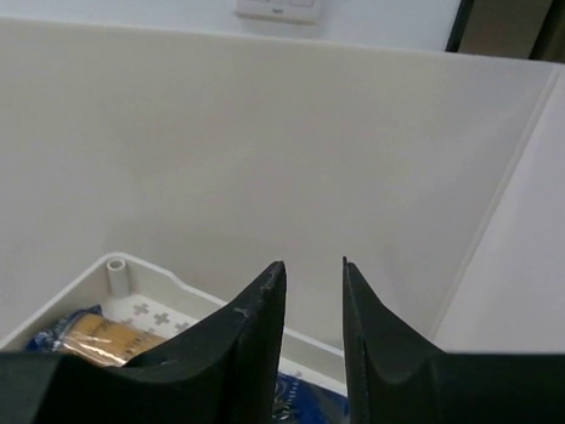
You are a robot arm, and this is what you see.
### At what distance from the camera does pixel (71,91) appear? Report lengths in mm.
479

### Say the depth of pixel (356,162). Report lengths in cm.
56.6

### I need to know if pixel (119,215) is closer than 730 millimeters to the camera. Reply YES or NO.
YES

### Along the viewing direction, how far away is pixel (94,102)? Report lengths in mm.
487

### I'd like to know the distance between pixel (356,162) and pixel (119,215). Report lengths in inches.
11.2

